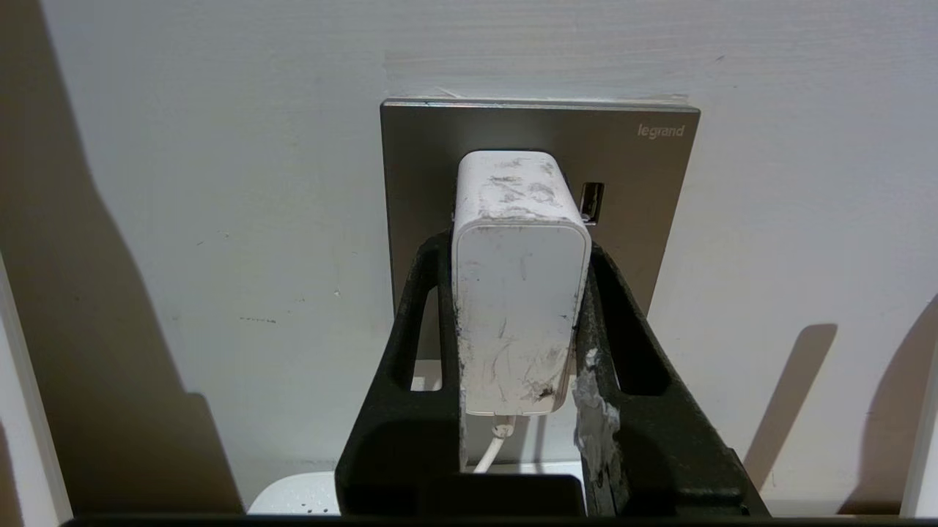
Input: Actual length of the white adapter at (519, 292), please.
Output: 70 millimeters
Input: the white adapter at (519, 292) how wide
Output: 30 millimeters
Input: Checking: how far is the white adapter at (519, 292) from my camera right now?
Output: 108 millimeters
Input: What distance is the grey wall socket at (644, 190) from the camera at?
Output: 142 millimeters
